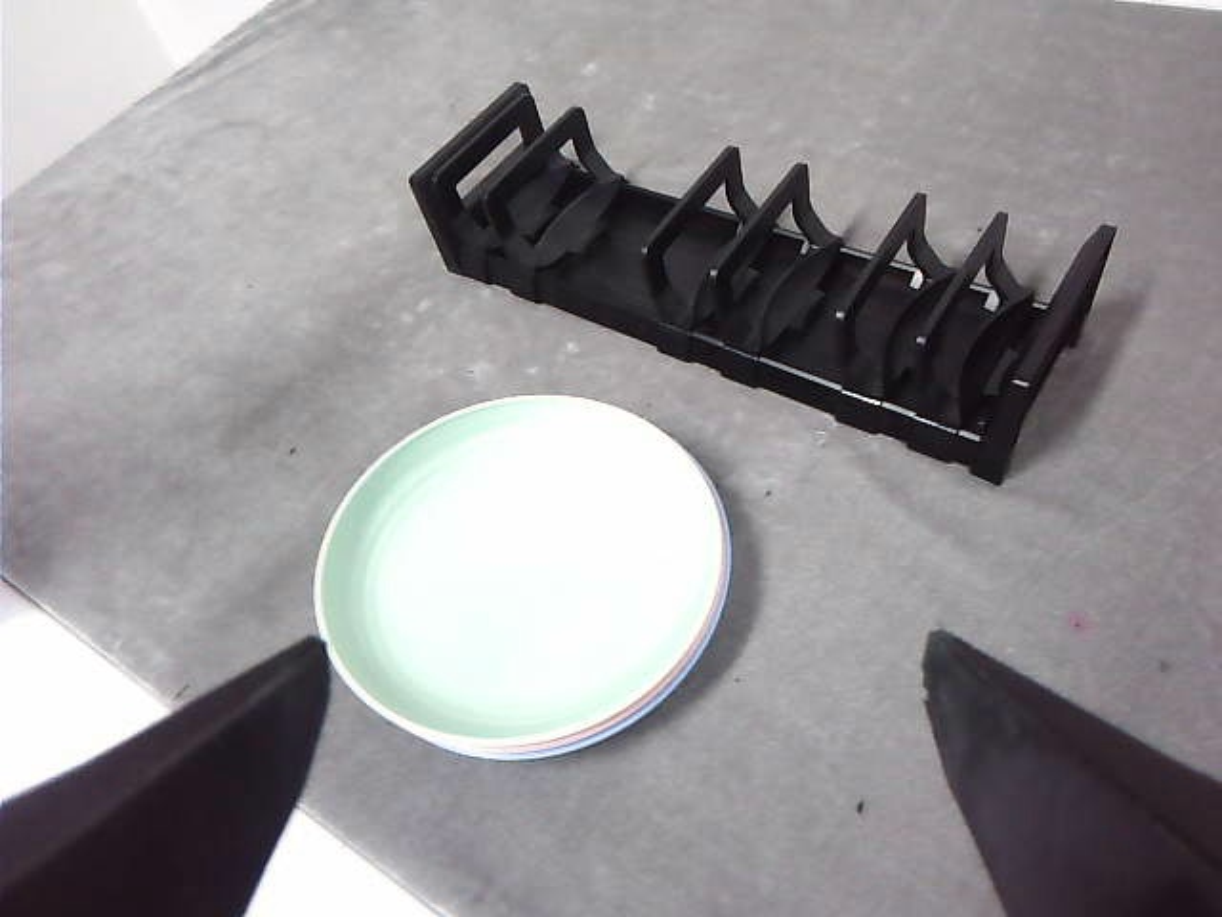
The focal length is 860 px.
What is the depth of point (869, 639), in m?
0.412
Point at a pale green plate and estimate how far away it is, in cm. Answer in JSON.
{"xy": [524, 568], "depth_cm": 46.0}
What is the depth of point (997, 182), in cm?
58.1
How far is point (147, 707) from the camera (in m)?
0.461
